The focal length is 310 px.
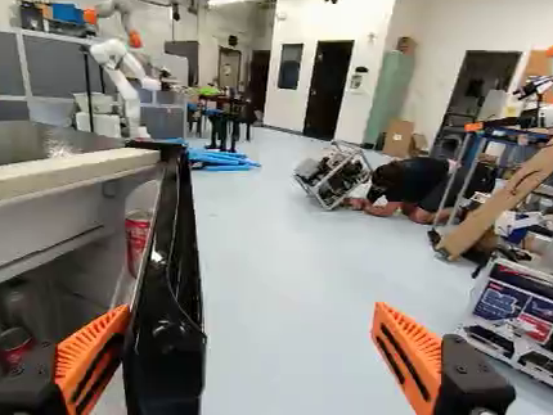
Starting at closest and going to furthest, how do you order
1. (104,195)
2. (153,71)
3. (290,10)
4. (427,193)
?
(104,195) < (427,193) < (153,71) < (290,10)

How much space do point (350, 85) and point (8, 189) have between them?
25.079 feet

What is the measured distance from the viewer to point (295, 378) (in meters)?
1.051

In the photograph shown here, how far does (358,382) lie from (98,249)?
3.244 ft

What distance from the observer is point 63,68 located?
2827mm

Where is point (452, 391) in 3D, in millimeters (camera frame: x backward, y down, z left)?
(-111, 68, -65)

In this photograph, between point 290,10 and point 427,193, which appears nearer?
point 427,193

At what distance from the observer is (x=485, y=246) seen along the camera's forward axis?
2.213 m

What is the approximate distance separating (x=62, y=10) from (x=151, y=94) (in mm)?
4781

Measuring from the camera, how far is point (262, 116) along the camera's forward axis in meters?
9.057

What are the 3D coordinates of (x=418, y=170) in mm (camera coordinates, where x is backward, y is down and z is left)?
(-2686, -295, -1166)

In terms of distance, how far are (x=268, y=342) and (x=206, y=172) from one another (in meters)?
2.785

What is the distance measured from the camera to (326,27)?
24.160 ft

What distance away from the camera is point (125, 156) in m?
0.445

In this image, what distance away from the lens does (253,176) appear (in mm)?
3788

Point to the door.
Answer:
[165,397]

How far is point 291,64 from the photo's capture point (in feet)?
26.578
